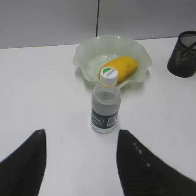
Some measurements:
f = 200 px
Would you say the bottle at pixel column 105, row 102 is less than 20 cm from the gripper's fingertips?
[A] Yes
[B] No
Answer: B
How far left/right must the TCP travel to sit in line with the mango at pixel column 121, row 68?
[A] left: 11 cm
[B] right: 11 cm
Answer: B
